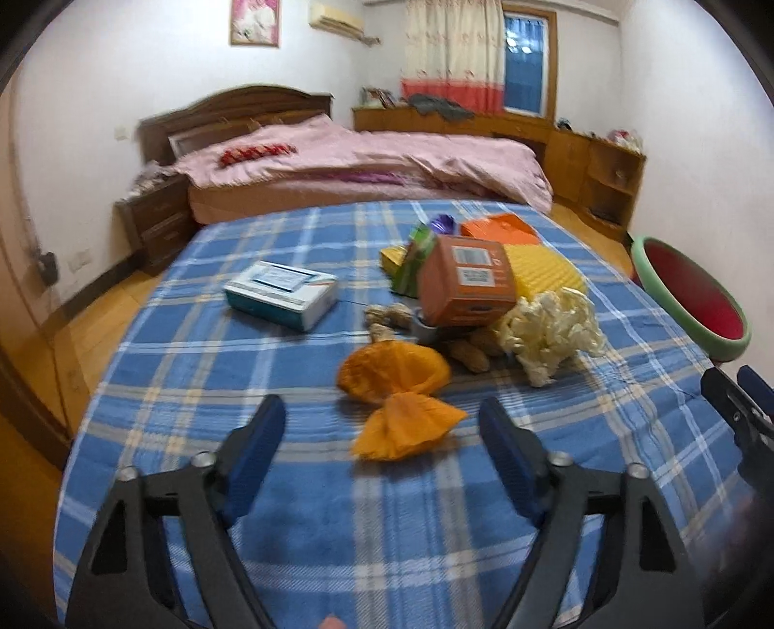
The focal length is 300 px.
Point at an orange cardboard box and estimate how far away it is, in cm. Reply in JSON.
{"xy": [466, 278], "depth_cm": 15.5}
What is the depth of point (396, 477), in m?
0.126
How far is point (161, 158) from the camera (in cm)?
135.3
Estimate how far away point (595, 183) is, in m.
1.977
